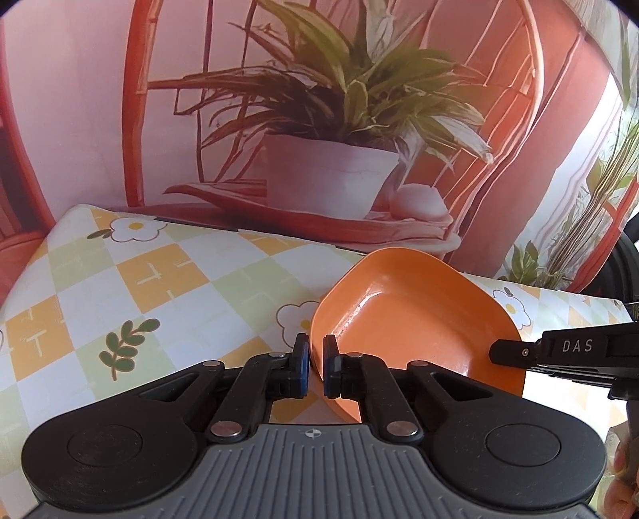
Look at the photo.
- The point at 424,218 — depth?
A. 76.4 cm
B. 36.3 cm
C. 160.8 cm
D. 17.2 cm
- B
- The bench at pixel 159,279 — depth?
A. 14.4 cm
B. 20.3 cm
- B
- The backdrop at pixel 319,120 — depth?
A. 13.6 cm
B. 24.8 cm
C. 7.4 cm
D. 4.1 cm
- B
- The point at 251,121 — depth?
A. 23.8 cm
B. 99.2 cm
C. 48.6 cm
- A
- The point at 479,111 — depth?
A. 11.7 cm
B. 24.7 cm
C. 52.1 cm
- B
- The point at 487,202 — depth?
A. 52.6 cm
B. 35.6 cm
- B
